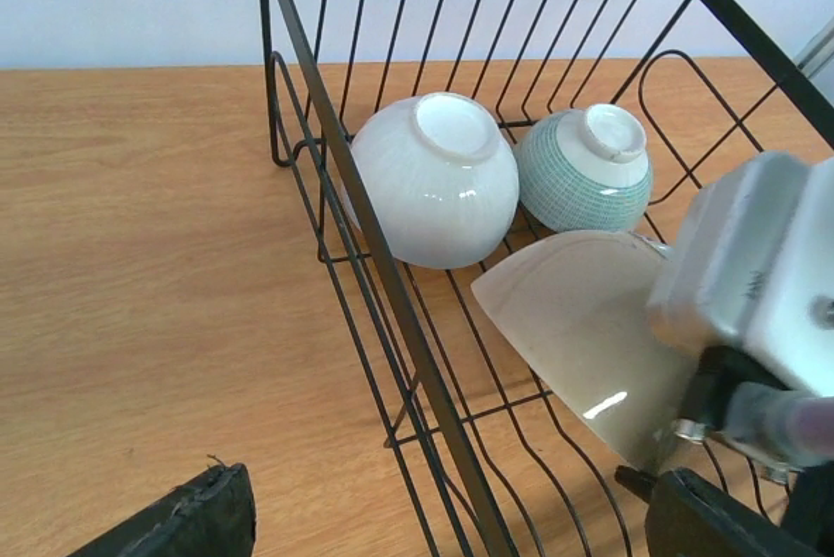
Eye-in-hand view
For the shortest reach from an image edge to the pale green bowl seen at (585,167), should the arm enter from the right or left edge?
right
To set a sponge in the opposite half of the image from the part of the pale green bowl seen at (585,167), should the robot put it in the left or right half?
left
